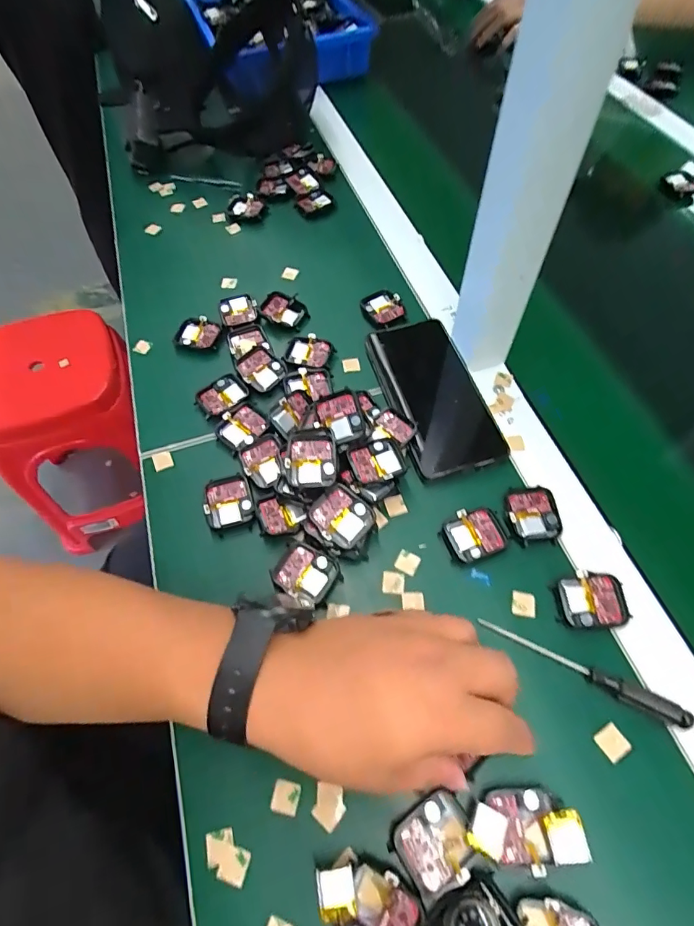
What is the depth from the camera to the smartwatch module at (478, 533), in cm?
35.6
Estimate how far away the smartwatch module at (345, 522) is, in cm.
34.8
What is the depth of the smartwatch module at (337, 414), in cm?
37.9
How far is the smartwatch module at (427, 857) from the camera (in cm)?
26.5
